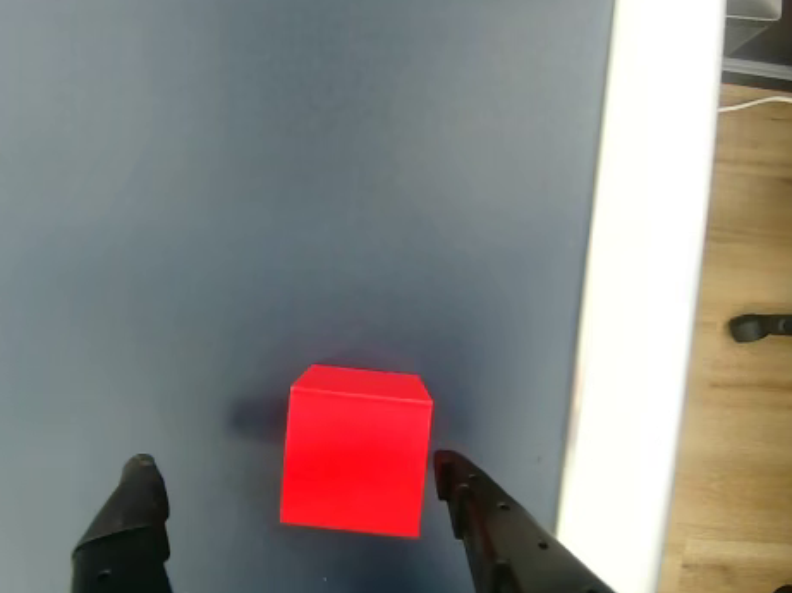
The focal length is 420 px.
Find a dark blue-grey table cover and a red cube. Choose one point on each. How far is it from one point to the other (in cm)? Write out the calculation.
Dark blue-grey table cover: pixel (153, 165), depth ≈ 17.3 cm
Red cube: pixel (359, 423), depth ≈ 12.9 cm
Difference in the image plane ≈ 12.7 cm
Depth difference = 17.3 - 12.9 = 4.4 cm
Straight-line distance = √(difference in the image plane² + depth difference²) = √(12.7² + 4.4²) = 13.4 cm
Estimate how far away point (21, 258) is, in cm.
17.4
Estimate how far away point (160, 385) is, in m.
0.175
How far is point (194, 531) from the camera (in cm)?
17.6
